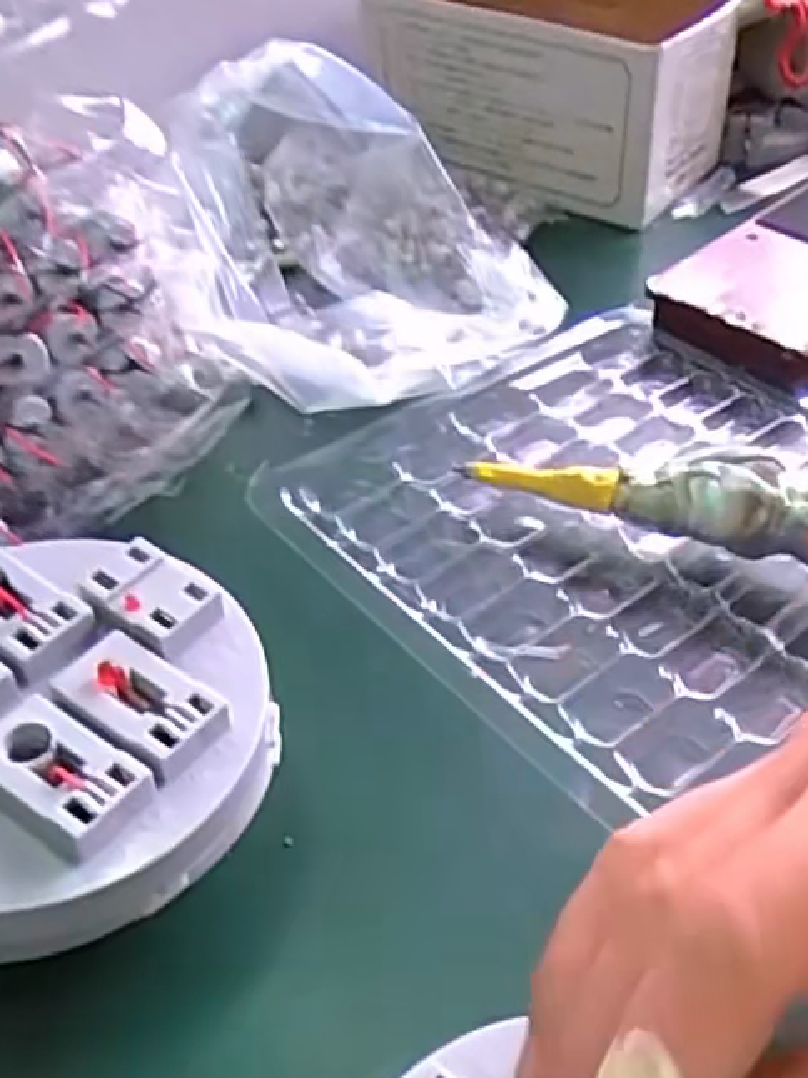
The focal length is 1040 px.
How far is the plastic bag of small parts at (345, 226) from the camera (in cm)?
46.9
